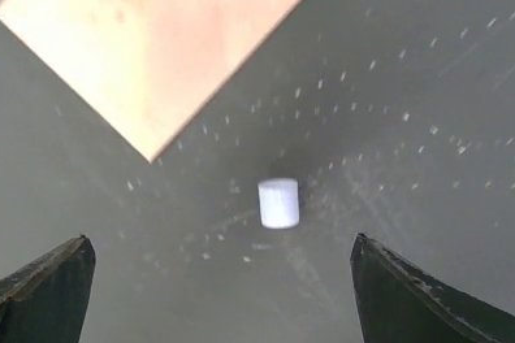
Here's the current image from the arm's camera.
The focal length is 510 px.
Prompt: The gripper must shift which way to line up with the small white cap at pixel x=277, y=192, left or right?
Response: The answer is right.

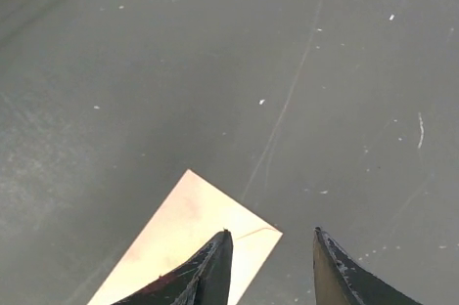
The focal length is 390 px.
Prompt: The gripper must shift which way to line up with the envelope at pixel x=196, y=209, left or right?
Response: The answer is left.

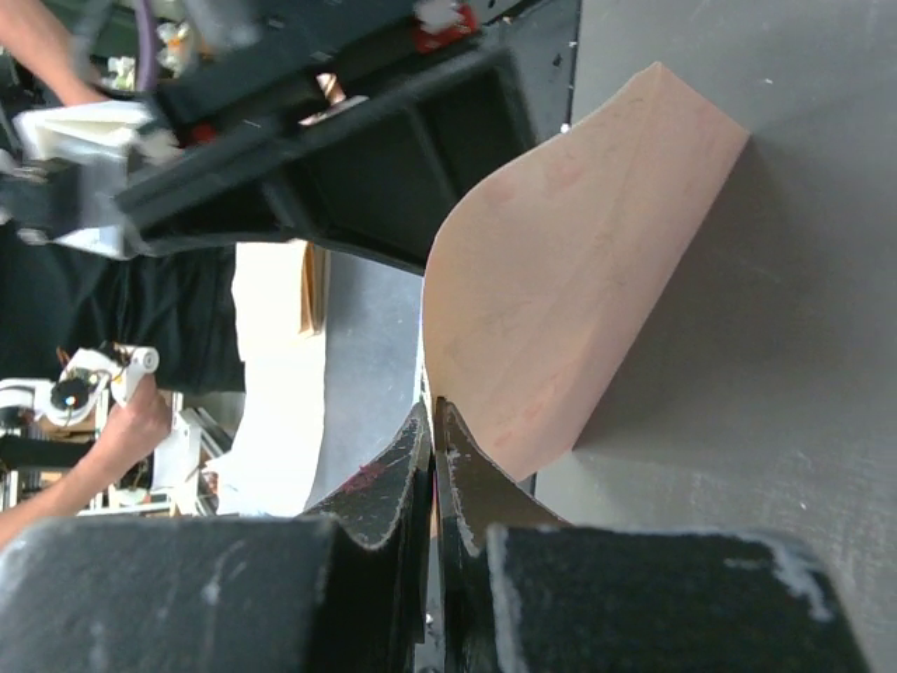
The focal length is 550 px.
Prompt: The gripper must shift which way to line up with the pale sheet at pixel x=555, y=258, left or right?
Response: The answer is right.

